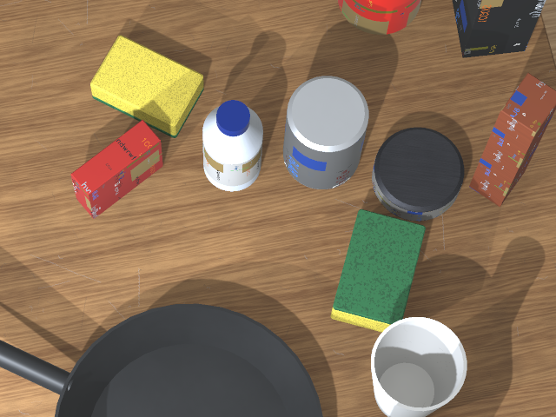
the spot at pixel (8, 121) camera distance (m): 1.65
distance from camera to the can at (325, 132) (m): 1.53
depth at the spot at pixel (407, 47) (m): 1.68
